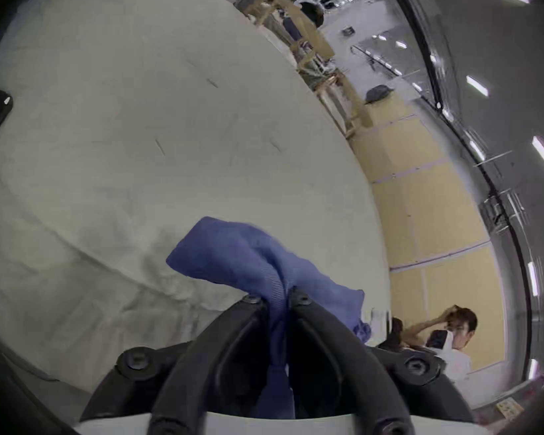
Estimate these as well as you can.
Report the depth value at pixel x=376, y=161. Report lengths in centimetres. Just the number.
=> 198.9
how far away is pixel x=156, y=295 from the camera in this shot
Report lengths in centimetres. Just the number.
=> 15.8
Along the viewing direction, how far away is pixel x=275, y=103? Report lengths in centimetres. Just the number.
=> 45.5
Give me the depth of pixel x=329, y=229. Report lengths in centimetres. Just the number.
=> 50.0
Check which of pixel x=361, y=104 and pixel x=324, y=222 is farther from the camera.
=> pixel x=361, y=104
From where this photo was taken, how far away is pixel x=391, y=214? Report lengths in centimetres. Just the number.
=> 159.5
